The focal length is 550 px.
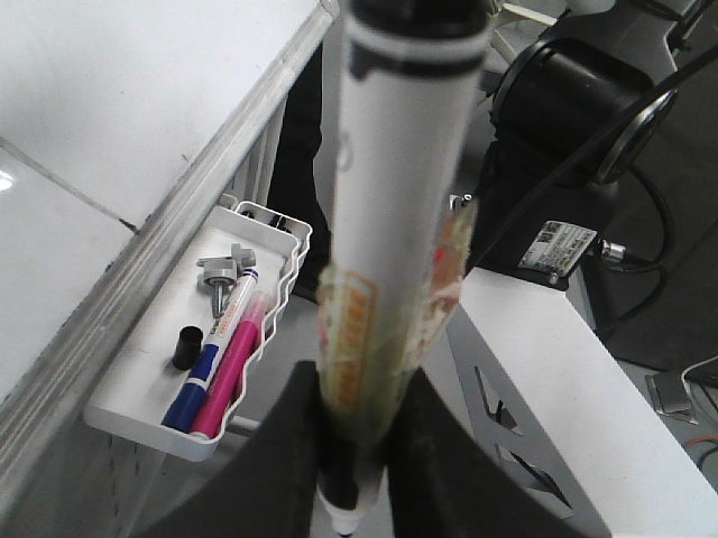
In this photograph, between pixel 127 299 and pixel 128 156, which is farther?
pixel 128 156

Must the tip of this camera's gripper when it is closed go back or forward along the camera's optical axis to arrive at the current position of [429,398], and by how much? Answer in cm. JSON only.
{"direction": "back", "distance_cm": 1.9}

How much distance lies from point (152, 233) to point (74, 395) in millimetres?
79

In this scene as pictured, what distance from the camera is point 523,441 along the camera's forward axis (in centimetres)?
39.0

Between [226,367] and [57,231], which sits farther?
[226,367]

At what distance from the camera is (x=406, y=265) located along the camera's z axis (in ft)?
0.223

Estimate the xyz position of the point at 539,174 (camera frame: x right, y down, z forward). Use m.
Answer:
(0.118, -0.048, 0.366)

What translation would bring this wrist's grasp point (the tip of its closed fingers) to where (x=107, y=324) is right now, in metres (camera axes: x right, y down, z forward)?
(-0.089, -0.005, 0.081)

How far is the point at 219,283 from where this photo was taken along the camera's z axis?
1.421ft

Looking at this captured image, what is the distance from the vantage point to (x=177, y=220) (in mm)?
250

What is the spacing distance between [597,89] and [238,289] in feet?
0.931

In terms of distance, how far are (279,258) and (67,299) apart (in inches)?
12.04

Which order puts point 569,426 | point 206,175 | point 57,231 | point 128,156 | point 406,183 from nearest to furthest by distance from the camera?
point 406,183, point 57,231, point 128,156, point 206,175, point 569,426

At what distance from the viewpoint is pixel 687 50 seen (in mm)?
361

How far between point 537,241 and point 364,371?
0.346 meters

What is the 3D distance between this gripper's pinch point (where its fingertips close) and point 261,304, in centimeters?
32.7

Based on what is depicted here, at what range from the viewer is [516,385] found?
38.4 centimetres

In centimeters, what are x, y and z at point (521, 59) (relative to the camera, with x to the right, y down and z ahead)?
(10.2, -11.8, 35.2)

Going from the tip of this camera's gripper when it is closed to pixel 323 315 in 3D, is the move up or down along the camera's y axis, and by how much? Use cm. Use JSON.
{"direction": "up", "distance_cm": 2.3}

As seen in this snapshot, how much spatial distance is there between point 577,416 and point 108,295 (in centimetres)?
31.4

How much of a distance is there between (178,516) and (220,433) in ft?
0.981

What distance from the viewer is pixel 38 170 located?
0.195 meters

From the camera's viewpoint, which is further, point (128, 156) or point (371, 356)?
point (128, 156)

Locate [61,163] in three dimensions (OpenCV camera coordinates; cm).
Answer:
(-10.9, -3.1, 20.4)

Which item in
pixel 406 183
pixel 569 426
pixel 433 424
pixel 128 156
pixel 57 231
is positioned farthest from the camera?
pixel 569 426

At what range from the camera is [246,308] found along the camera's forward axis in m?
0.423

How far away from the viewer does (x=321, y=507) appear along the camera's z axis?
11.5 cm
